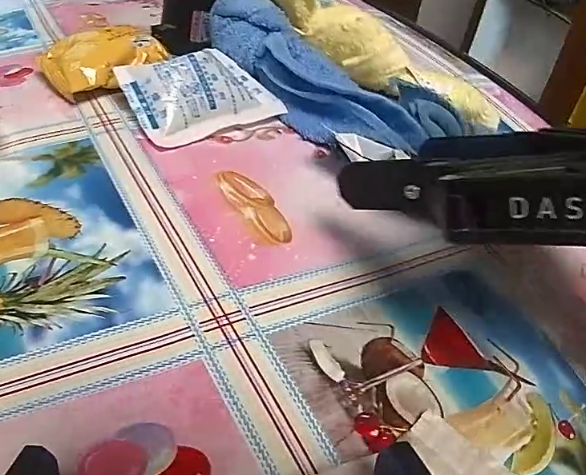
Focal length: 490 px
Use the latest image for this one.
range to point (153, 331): 16.1cm.
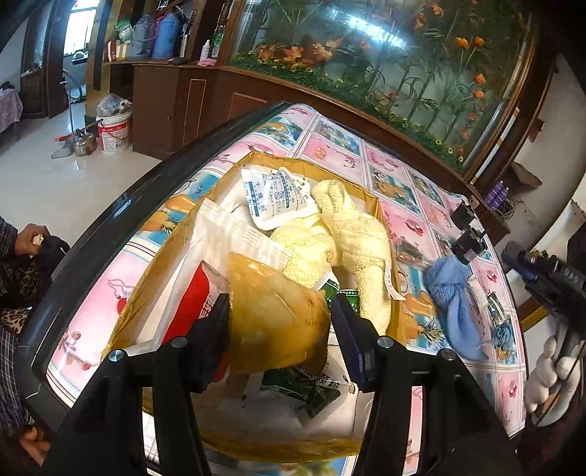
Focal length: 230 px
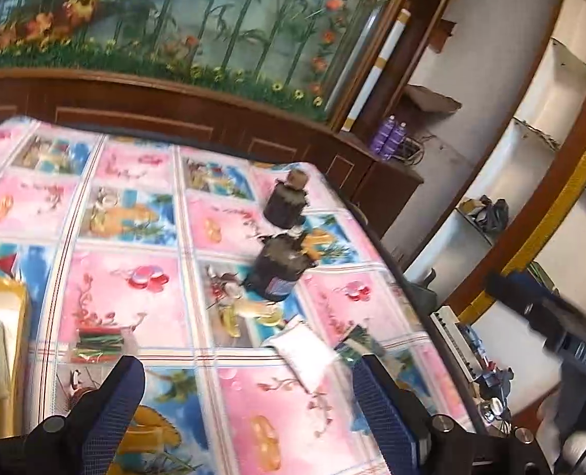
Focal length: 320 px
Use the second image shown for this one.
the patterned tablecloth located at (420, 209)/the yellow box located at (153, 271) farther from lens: The patterned tablecloth.
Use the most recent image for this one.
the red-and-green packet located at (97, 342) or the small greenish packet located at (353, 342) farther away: The small greenish packet.
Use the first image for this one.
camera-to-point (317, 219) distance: 22.7cm.
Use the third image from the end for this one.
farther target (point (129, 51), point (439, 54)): Point (439, 54).
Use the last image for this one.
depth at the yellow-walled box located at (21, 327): 16.3cm.
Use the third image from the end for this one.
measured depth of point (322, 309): 18.6cm.
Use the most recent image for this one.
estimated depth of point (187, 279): 33.9cm.
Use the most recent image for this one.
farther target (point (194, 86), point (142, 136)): Point (194, 86).
